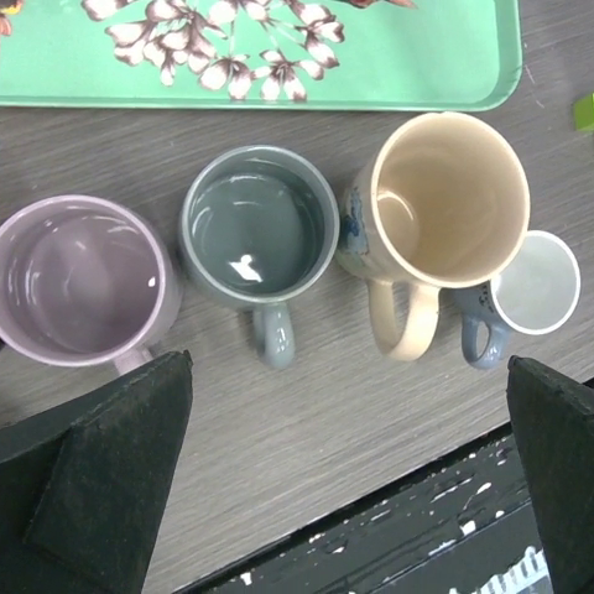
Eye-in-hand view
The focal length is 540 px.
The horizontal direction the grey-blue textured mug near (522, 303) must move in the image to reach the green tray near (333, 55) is left.
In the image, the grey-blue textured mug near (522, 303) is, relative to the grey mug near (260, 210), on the right.
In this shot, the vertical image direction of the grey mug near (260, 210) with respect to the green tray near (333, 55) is down.
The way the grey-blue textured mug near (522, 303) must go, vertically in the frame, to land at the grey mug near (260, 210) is up.
